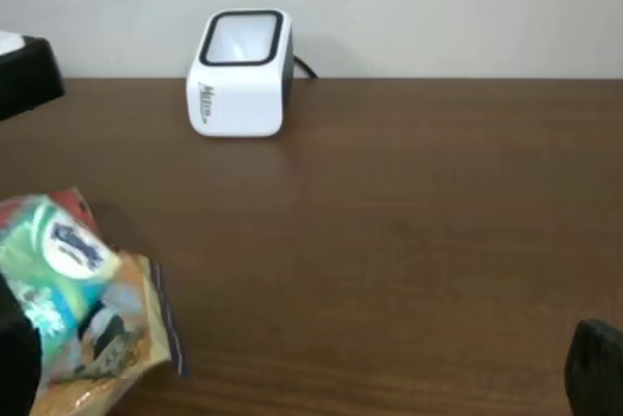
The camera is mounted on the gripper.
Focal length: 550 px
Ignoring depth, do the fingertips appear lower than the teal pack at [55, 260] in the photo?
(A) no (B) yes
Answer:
(B) yes
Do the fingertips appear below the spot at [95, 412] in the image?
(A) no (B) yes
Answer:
(A) no
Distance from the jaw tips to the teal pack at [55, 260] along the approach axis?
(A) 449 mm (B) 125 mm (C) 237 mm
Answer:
(B) 125 mm
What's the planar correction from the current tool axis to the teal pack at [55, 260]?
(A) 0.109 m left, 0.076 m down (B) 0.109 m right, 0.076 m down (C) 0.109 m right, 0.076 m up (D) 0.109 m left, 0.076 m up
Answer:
(A) 0.109 m left, 0.076 m down
